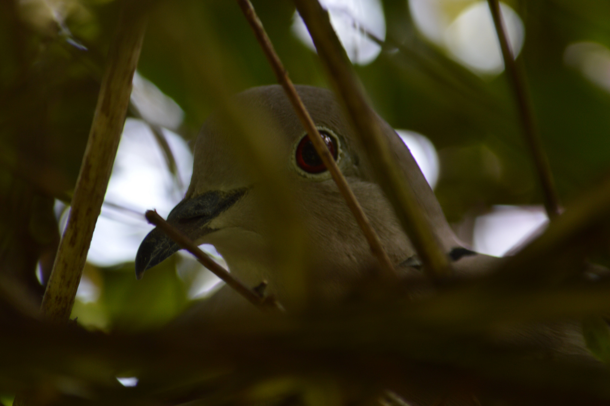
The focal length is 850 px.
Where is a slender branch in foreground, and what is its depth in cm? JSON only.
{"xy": [212, 265], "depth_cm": 12.9}
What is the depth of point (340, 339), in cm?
10.3
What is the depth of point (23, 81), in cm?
18.0
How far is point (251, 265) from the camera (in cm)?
19.0
